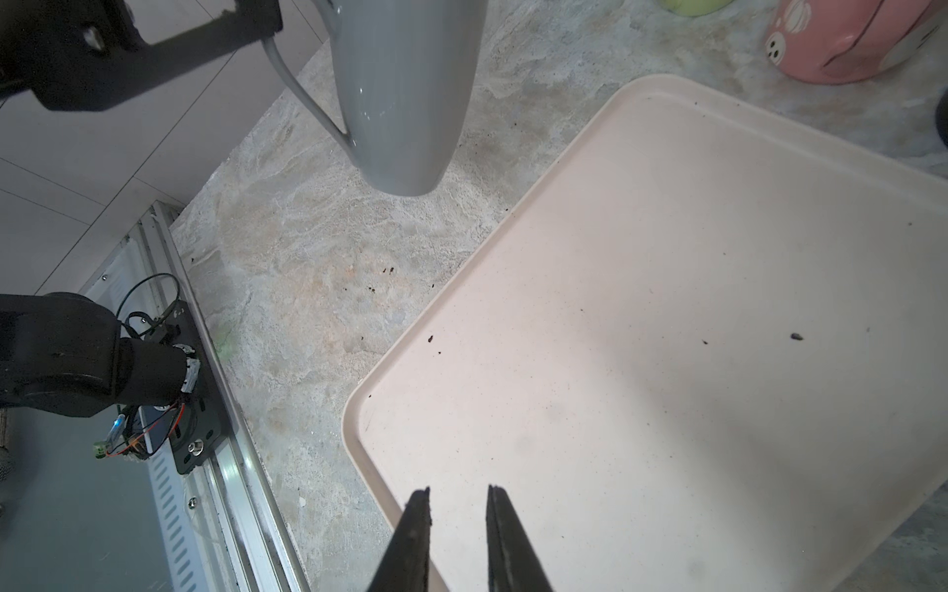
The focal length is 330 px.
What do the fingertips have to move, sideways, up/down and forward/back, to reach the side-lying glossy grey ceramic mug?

left: 0.020 m, up: 0.123 m and forward: 0.125 m

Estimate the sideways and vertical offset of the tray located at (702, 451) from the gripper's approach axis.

right: 0.151 m and down: 0.069 m

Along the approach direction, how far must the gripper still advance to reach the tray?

around 0.082 m

